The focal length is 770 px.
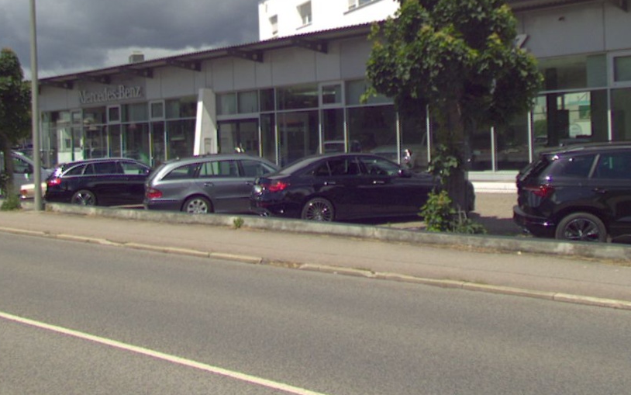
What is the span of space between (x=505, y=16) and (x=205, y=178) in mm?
7715

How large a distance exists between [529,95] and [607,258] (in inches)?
157

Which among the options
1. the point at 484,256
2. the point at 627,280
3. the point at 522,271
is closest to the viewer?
the point at 627,280

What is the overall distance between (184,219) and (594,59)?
42.2 ft

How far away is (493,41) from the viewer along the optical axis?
39.6 feet

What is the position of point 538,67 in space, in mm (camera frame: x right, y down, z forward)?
(3596, -2060, 12698)

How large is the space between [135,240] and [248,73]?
18.4 meters

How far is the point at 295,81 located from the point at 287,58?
0.95 metres

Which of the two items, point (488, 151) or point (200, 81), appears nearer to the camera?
point (488, 151)

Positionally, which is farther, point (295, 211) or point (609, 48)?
point (609, 48)

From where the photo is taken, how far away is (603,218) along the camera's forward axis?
11.5 meters

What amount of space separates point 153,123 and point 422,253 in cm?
2699

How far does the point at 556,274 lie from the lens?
29.2ft

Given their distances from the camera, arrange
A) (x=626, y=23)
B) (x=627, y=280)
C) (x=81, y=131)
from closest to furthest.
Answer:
(x=627, y=280), (x=626, y=23), (x=81, y=131)

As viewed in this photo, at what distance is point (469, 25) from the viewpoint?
12.2 meters

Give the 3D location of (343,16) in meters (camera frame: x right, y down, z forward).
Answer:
(1.40, -9.20, 40.08)

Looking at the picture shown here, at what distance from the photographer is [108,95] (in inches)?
1465

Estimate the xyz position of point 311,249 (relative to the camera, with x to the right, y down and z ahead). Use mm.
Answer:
(-74, 714, 11193)

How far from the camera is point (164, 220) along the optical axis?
49.9 ft

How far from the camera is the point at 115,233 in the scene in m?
13.6

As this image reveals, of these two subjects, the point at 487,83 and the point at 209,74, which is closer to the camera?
the point at 487,83

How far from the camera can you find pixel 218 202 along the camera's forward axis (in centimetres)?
1714

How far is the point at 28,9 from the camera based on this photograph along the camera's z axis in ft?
57.7
